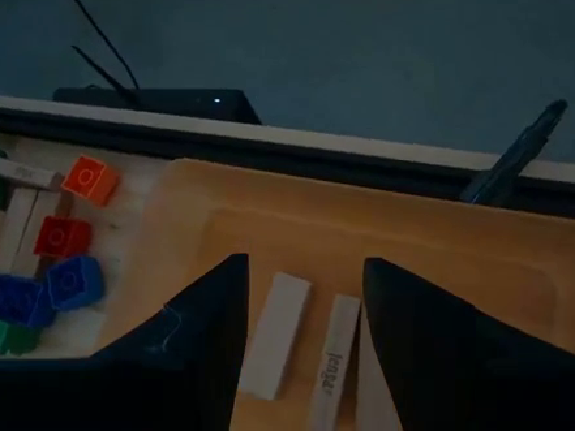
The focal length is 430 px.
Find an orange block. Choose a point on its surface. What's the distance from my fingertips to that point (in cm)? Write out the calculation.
Where the fingertips would meet: at (313, 271), depth ≈ 10.9 cm
Orange block: at (91, 181), depth ≈ 34.5 cm
Ahead = object depth - fingertip depth = 34.5 - 10.9 = 23.6 cm
Right of the fingertips ≈ -15.7 cm
Down from the fingertips ≈ -3.3 cm
Straight-line distance = √(ahead² + right² + down²) = √(23.6² + (-15.7)² + (-3.3)²) = 28.5 cm
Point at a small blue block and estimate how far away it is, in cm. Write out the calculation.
Location: (74, 275)
Edge pixels: (49, 288), (102, 275)
Span in the image = √((102 - 49)² + (288 - 275)²) = 55 px
Actual span ≈ 3.9 cm
Depth = focal length × actual span / span in the image = 430 × 3.9 / 55 = 30.5 cm
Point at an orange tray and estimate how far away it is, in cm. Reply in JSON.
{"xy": [541, 268], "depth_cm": 25.2}
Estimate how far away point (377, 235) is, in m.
0.28
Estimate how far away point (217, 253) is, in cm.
31.5
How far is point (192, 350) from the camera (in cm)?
6.0
